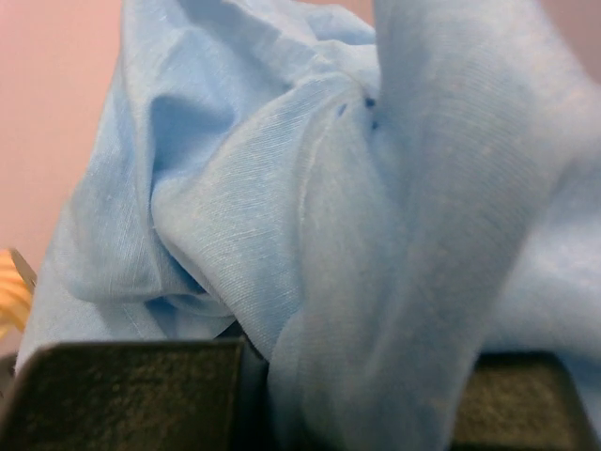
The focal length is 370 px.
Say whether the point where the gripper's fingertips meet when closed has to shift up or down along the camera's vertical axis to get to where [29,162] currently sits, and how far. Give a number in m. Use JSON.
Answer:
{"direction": "up", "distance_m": 0.092}

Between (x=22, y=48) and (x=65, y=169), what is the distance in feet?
0.406

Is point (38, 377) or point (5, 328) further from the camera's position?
point (5, 328)

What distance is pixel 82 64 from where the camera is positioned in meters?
0.388

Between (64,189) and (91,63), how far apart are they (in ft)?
0.470

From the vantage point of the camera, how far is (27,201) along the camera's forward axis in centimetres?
40.2

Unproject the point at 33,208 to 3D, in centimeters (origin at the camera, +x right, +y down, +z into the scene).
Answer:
(-30.2, -2.4, 40.5)

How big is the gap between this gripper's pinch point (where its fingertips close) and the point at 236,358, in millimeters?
109

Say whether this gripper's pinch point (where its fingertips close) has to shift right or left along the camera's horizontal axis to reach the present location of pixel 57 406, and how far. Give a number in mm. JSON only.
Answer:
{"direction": "left", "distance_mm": 19}

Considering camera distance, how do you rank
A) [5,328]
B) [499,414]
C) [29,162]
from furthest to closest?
[29,162] → [5,328] → [499,414]

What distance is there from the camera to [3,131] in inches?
14.50

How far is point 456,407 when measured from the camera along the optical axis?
0.102 feet

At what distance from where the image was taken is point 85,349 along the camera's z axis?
3.4 centimetres

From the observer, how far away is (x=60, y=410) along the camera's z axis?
0.031m

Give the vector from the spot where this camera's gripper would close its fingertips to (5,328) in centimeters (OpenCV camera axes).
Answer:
(-17.0, 3.7, 6.0)

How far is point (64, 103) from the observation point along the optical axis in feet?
1.281

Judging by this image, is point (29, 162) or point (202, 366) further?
point (29, 162)

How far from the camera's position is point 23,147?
0.383 meters

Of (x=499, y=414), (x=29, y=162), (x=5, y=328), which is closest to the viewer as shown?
(x=499, y=414)

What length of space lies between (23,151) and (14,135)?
17mm

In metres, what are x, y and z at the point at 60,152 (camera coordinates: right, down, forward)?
(-0.271, -0.086, 0.405)

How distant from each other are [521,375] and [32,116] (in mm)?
478

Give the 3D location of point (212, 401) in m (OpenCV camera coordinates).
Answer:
(-0.010, 0.018, 0.039)

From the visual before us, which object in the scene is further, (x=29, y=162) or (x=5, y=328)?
(x=29, y=162)

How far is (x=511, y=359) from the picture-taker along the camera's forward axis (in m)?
0.033

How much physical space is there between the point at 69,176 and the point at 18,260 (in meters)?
0.227
